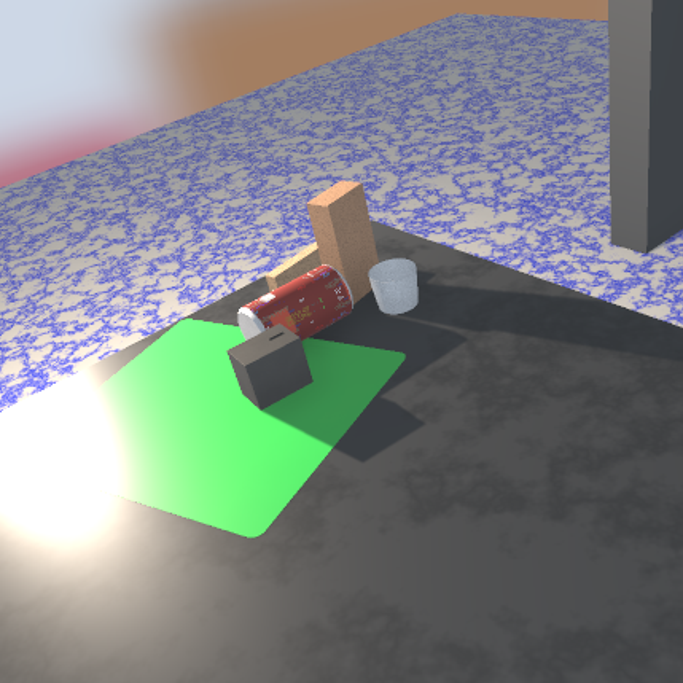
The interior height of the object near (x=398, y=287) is 1.7 inches.
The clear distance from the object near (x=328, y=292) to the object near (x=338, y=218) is 0.3 inches.
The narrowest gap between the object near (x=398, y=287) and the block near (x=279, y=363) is 5.1 inches.
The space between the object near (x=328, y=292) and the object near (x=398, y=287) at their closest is 1.0 inches.
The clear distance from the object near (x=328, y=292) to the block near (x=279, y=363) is 0.5 inches.
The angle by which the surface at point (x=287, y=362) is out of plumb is 0°.
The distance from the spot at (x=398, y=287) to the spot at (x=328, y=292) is 3.2 inches.
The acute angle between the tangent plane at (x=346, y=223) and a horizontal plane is 90°.
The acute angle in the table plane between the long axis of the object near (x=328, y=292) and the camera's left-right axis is 37°.
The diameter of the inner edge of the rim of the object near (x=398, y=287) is 2.2 inches.
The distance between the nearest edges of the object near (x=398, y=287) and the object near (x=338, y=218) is 1.0 inches.
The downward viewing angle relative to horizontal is 31°.
